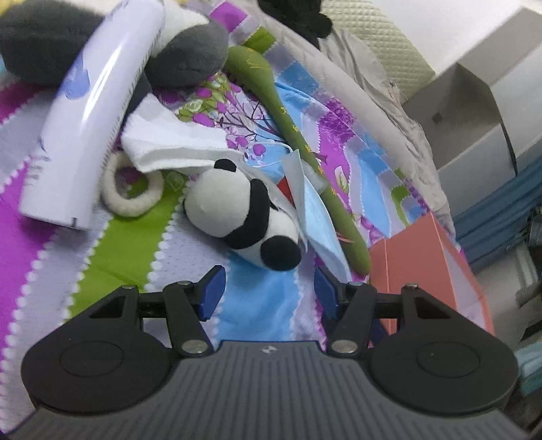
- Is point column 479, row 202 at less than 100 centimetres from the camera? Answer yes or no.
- no
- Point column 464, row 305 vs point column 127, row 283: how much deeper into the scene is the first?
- 26.7 centimetres
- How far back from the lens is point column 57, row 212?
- 10.9 centimetres
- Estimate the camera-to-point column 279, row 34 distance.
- 44.8 centimetres
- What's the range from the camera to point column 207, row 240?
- 21.3 centimetres
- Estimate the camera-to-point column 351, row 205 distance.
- 41.7 centimetres
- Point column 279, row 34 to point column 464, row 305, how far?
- 73.1 centimetres
